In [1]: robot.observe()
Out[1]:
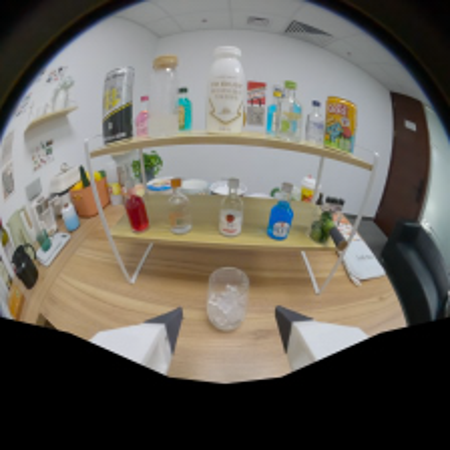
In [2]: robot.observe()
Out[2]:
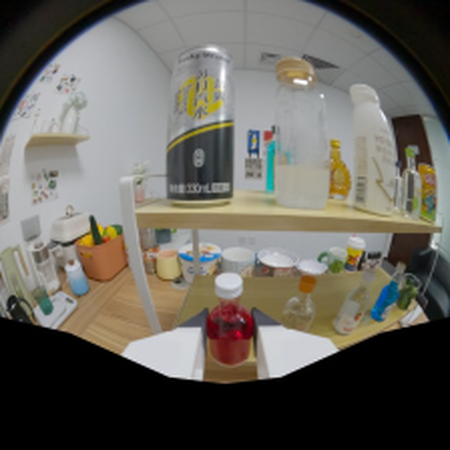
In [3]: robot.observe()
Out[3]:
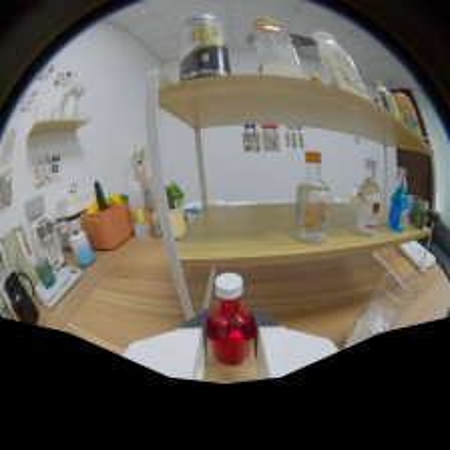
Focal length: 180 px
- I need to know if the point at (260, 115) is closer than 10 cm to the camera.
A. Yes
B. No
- B
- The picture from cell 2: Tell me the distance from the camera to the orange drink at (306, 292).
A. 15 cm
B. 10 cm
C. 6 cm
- A
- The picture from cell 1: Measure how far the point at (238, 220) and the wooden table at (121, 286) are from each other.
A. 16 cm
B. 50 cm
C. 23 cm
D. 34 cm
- D
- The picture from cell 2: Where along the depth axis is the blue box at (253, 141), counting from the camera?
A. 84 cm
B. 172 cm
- B
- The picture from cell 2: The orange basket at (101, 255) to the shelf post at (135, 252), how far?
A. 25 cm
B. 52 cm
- B
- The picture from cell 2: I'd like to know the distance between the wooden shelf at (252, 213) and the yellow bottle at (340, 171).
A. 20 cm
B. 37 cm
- A
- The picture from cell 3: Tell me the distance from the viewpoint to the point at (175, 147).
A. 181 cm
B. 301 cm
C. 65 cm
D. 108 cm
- A
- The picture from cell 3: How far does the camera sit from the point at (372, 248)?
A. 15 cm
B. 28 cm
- A
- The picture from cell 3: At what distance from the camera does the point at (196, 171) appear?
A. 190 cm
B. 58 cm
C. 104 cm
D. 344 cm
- A
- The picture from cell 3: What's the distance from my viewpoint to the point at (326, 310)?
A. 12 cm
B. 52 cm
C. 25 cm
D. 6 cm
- C
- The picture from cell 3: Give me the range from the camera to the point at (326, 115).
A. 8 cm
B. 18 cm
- B
